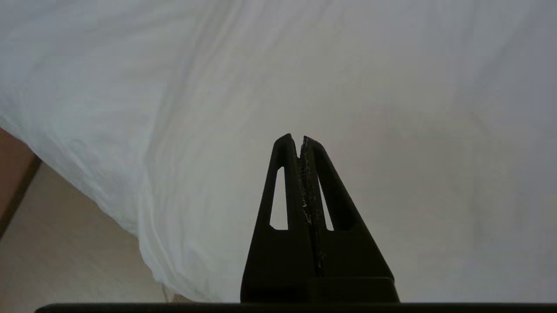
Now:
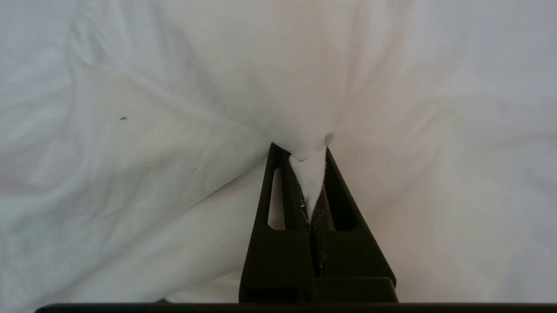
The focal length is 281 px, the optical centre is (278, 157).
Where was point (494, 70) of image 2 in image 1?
[430, 90]
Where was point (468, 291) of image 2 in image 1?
[425, 292]
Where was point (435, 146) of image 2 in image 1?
[380, 165]
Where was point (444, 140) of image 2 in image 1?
[388, 159]
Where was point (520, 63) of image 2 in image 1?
[454, 79]
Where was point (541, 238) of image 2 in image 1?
[490, 246]
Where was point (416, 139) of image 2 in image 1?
[364, 161]
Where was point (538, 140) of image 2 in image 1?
[477, 152]
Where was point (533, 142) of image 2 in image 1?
[472, 154]
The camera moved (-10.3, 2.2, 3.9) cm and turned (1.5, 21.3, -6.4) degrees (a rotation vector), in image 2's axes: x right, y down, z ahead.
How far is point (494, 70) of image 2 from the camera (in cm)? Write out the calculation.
Same point in image 1: (430, 90)
Lens distortion: small
Corrected for the turn = (430, 90) rotated by (-1.5, -21.3, 6.4) degrees = (318, 115)
Parallax in x = 318 - 494 = -176 px
Pixels from centre = 318 - 278 = 40 px
Depth = (focal length × move right - pixels from centre × move ahead) / parallax = (281 × (-10.3) - 40 × 3.9) / (-176) = (-2894.3 - 156) / (-176) = -3050.3 / (-176) = 17.3 cm
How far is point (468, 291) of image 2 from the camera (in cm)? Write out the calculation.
Same point in image 1: (425, 292)
Lens distortion: small
Corrected for the turn = (425, 292) rotated by (-1.5, -21.3, 6.4) degrees = (296, 296)
Parallax in x = 296 - 468 = -172 px
Pixels from centre = 296 - 278 = 18 px
Depth = (focal length × move right - pixels from centre × move ahead) / parallax = (281 × (-10.3) - 18 × 3.9) / (-172) = (-2894.3 - 70.2) / (-172) = -2964.5 / (-172) = 17.2 cm
